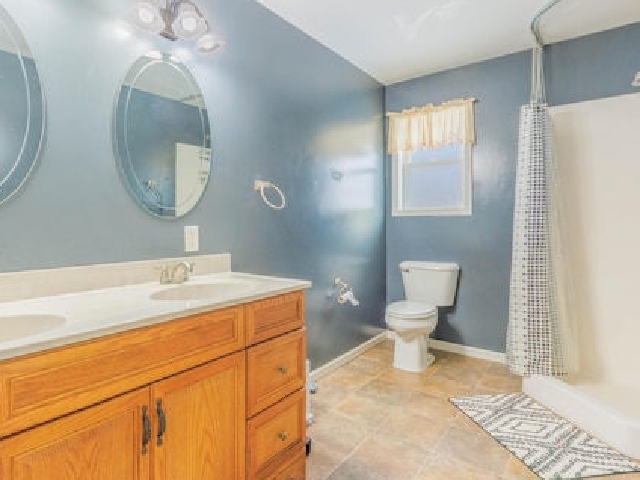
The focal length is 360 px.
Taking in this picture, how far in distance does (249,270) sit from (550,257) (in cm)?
192

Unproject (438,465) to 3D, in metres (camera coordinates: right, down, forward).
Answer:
(0.53, 1.04, 1.82)

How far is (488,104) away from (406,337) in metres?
1.96

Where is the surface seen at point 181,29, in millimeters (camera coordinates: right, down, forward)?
(-634, -959, 1519)

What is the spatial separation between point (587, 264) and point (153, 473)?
2865mm

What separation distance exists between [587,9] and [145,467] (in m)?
3.28

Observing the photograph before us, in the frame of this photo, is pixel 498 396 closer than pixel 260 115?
No

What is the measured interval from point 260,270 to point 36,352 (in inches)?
54.8

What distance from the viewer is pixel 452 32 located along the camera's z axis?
2.55 metres

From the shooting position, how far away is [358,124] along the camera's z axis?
10.1 feet

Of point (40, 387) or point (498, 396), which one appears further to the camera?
point (498, 396)

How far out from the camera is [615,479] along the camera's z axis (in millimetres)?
1807

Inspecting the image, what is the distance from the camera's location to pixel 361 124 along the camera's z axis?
3.10 m

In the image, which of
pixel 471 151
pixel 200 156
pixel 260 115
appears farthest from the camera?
pixel 471 151

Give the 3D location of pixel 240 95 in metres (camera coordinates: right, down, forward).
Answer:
(-0.46, -0.82, 1.95)

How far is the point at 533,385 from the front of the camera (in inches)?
100.0

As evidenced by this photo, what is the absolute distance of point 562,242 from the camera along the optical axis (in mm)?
2565

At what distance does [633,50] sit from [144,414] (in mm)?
3452

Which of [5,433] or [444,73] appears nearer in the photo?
[5,433]

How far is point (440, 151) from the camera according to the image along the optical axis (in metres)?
3.28

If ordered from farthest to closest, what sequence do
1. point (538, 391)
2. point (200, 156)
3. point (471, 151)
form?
point (471, 151) > point (538, 391) > point (200, 156)

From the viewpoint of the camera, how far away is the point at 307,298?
98.8 inches

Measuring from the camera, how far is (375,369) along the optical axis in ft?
9.43
